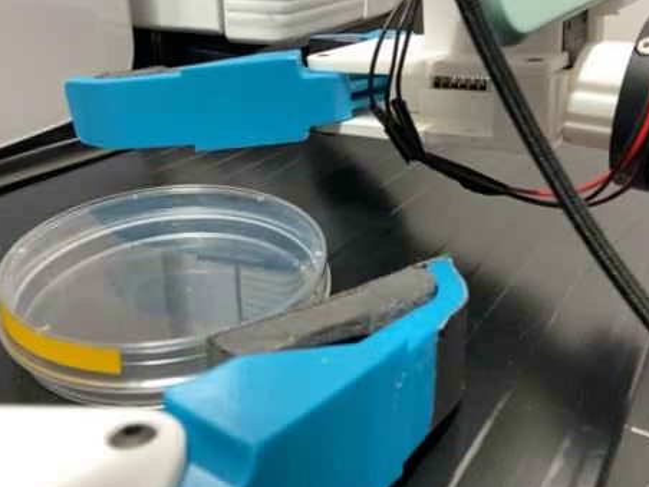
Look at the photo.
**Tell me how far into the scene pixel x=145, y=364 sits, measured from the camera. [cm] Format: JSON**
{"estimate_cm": 16.0}

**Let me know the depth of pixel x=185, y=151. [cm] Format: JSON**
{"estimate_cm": 33.7}

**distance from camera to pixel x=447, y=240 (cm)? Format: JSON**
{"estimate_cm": 25.3}

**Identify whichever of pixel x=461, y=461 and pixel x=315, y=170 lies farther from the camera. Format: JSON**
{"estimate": "pixel x=315, y=170"}

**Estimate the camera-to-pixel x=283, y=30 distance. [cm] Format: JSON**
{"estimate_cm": 38.0}

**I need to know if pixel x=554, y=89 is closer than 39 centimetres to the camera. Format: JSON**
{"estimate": true}

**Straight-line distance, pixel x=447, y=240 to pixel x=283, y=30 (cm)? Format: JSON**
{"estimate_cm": 19.3}

